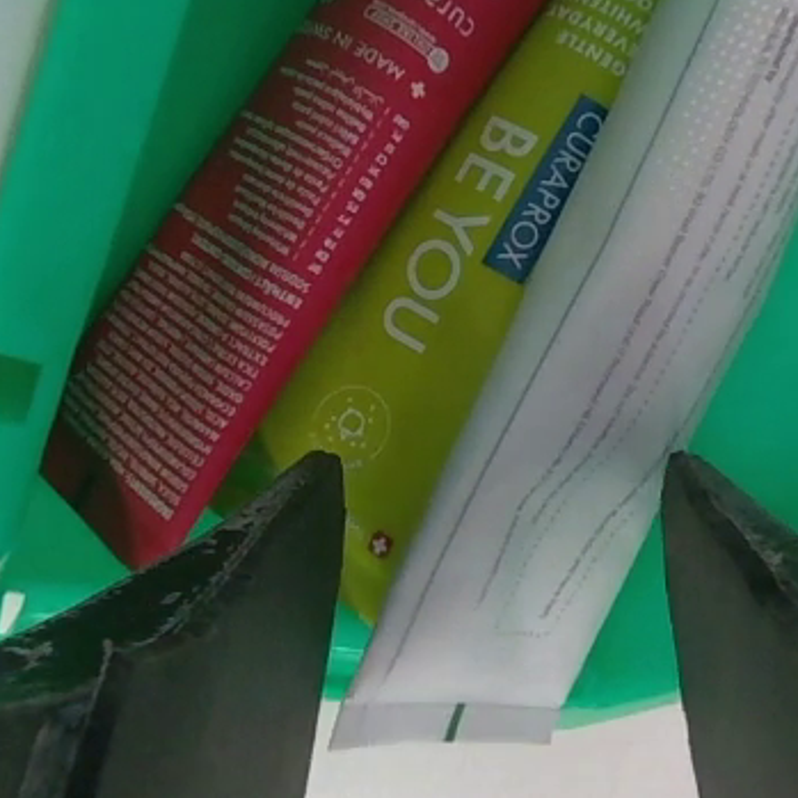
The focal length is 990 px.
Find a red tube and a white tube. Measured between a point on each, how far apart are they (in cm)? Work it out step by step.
Red tube: at (200, 341), depth ≈ 14.4 cm
White tube: at (664, 252), depth ≈ 13.4 cm
Offset across the image ≈ 6.7 cm
Depth offset = 14.4 - 13.4 = 1.0 cm
Total distance = sqrt(offset across the image^2 + depth offset^2) = sqrt(6.7^2 + 1.0^2) = 6.8 cm
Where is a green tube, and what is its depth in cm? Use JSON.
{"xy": [373, 405], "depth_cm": 15.2}
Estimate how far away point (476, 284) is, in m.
0.150
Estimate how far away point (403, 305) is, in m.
0.152
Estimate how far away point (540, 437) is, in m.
0.136
